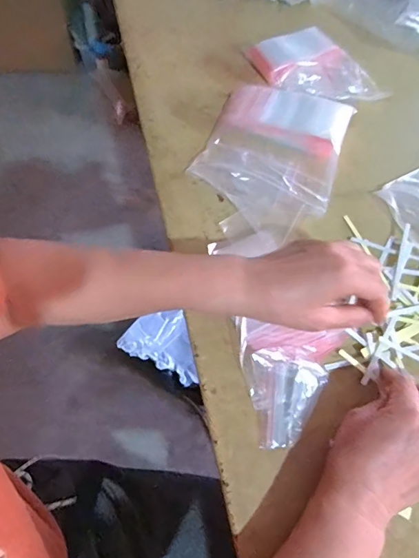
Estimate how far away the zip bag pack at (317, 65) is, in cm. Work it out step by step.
Edge pixels: (250, 63), (388, 94)
Physical size: about 20.6 cm
Size in pixels = sqrt((388 - 250)^2 + (94 - 63)^2) = 141 px
Focal length: about 400 px
Distance from the camera = focal length * physical size / size in pixels = 400 * 20.6 / 141 = 58.4 cm
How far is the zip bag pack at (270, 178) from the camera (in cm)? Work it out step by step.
Edge pixels: (307, 93), (262, 251)
Physical size: about 20.3 cm
Size in pixels = sqrt((307 - 262)^2 + (251 - 93)^2) = 164 px
Distance from the camera = focal length * physical size / size in pixels = 400 * 20.3 / 164 = 49.5 cm
